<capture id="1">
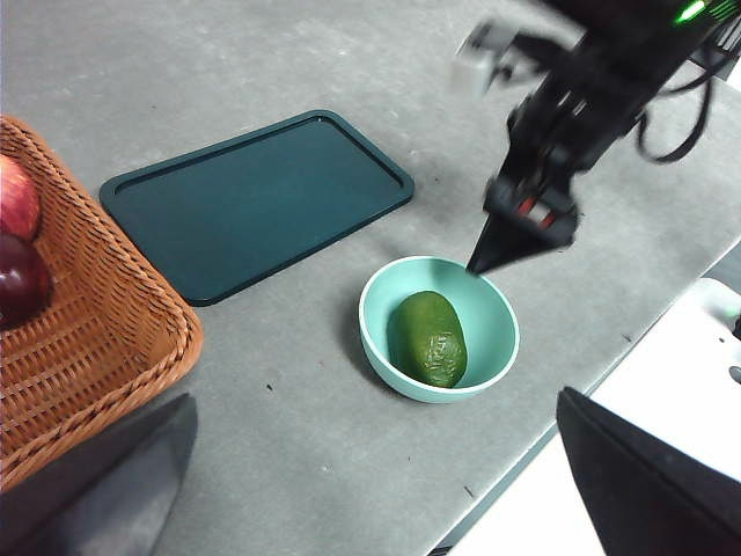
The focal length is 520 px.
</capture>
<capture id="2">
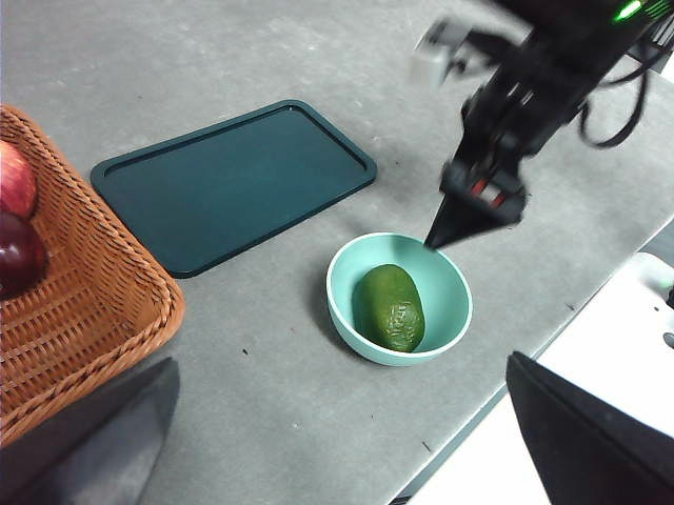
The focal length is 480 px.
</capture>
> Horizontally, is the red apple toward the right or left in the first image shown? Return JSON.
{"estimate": "left"}
